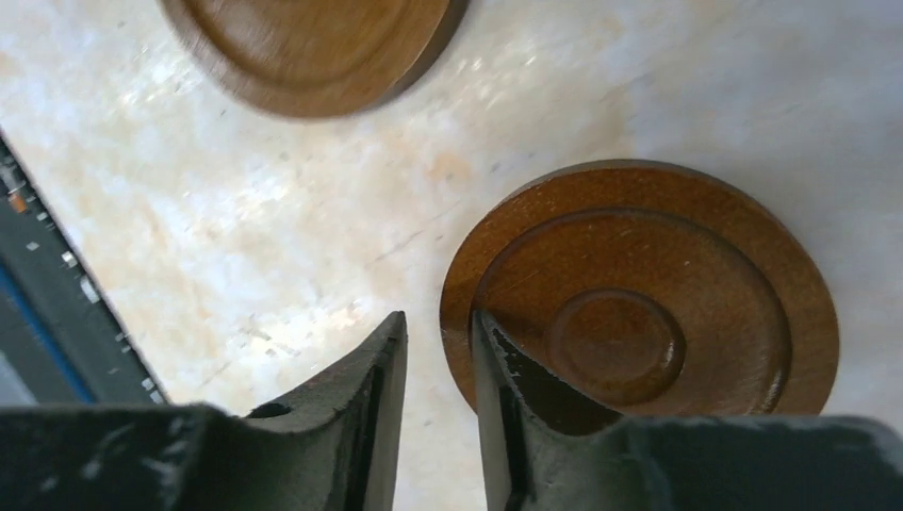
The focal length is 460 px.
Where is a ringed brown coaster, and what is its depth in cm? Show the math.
Location: (641, 276)
Opposite edges: (444, 287), (825, 287)
Span in the image = 825 − 444 = 381 px
Actual span ≈ 10.1 cm
Distance from the camera = focal length × actual span ÷ span in the image = 460 × 10.1 ÷ 381 = 12.2 cm
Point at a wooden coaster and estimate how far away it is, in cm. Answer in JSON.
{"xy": [314, 59], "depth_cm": 13.9}
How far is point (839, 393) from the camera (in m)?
0.128
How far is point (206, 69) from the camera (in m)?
0.153
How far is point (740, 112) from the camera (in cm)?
11.3
